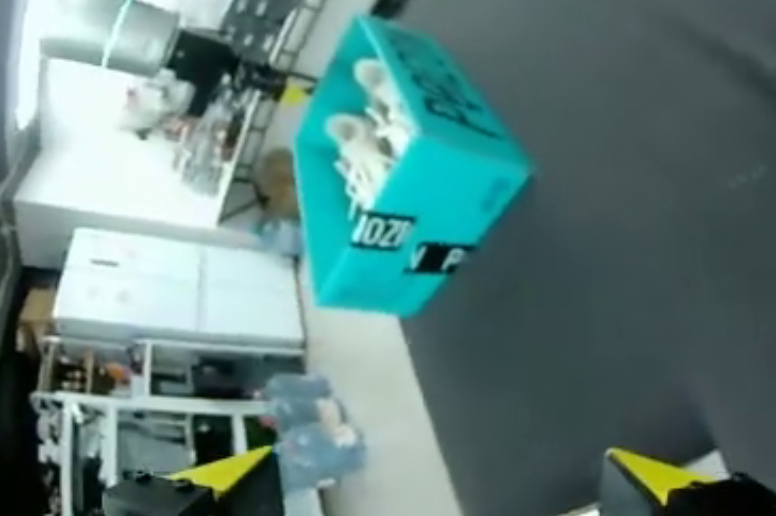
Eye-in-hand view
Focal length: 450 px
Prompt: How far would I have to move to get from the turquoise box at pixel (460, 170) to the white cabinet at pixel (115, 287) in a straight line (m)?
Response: 2.973

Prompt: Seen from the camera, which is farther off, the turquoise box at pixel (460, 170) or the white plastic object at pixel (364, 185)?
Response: white plastic object

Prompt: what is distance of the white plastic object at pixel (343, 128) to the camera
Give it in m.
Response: 0.721

